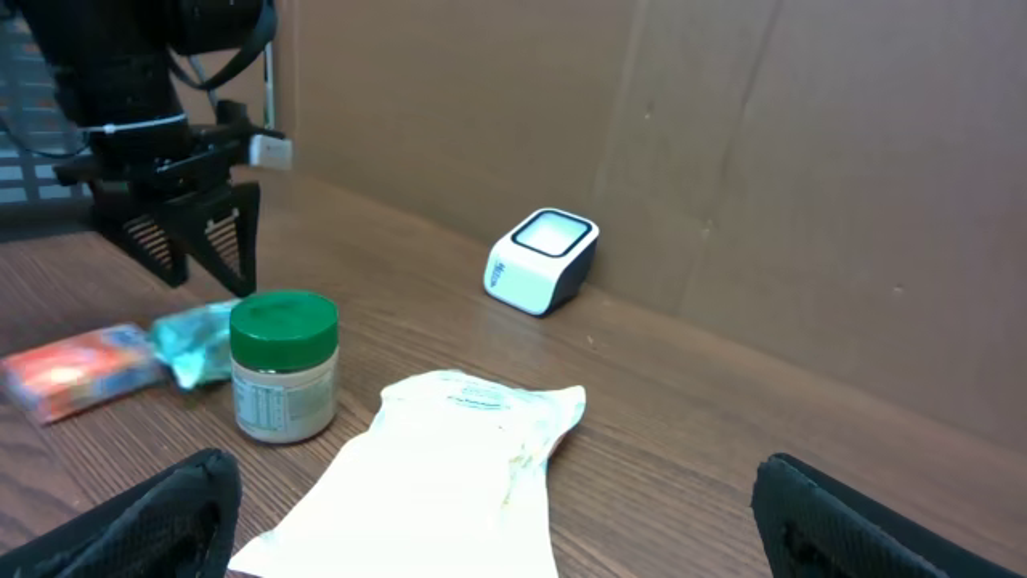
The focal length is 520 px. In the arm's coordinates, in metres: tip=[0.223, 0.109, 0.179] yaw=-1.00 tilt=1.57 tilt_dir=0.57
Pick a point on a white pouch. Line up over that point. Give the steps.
White pouch: at (426, 504)
Spot straight below the gripper: below the picture
Error right in the picture ~ -0.018 m
Error up in the picture ~ 0.141 m
Picture right, in the arm's axes = (cos(yaw), sin(yaw)) = (cos(-1.00), sin(-1.00)) = (0.540, -0.841)
Picture up, in the arm's axes = (-sin(yaw), cos(yaw)) = (0.841, 0.540)
Move = error right * picture right + error up * picture up = -0.018 * (0.540, -0.841) + 0.141 * (0.841, 0.540) = (0.109, 0.091) m
New position = tip + move = (0.223, 0.109) + (0.109, 0.091) = (0.332, 0.200) m
Length of the move = sqrt(0.109**2 + 0.091**2) = 0.142 m
Lined up to begin with (within 0.02 m)? 0.142 >= 0.02, so no
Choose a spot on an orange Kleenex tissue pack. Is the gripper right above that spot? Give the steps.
Orange Kleenex tissue pack: at (93, 366)
Spot straight below the gripper: below the picture
Error right in the picture ~ -0.255 m
Error up in the picture ~ 0.219 m
Picture right, in the arm's axes = (cos(yaw), sin(yaw)) = (cos(-1.00), sin(-1.00)) = (0.540, -0.841)
Picture up, in the arm's axes = (-sin(yaw), cos(yaw)) = (0.841, 0.540)
Move = error right * picture right + error up * picture up = -0.255 * (0.540, -0.841) + 0.219 * (0.841, 0.540) = (0.046, 0.333) m
New position = tip + move = (0.223, 0.109) + (0.046, 0.333) = (0.269, 0.442) m
Length of the move = sqrt(0.046**2 + 0.333**2) = 0.336 m
Lined up (within 0.02 m)? 0.336 >= 0.02, so no
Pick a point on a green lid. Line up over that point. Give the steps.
Green lid: at (283, 321)
Spot straight below the gripper: below the picture
Error right in the picture ~ -0.126 m
Error up in the picture ~ 0.216 m
Picture right, in the arm's axes = (cos(yaw), sin(yaw)) = (cos(-1.00), sin(-1.00)) = (0.540, -0.841)
Picture up, in the arm's axes = (-sin(yaw), cos(yaw)) = (0.841, 0.540)
Move = error right * picture right + error up * picture up = -0.126 * (0.540, -0.841) + 0.216 * (0.841, 0.540) = (0.114, 0.223) m
New position = tip + move = (0.223, 0.109) + (0.114, 0.223) = (0.337, 0.332) m
Length of the move = sqrt(0.114**2 + 0.223**2) = 0.250 m
Lined up to begin with (within 0.02 m)? 0.250 >= 0.02, so no
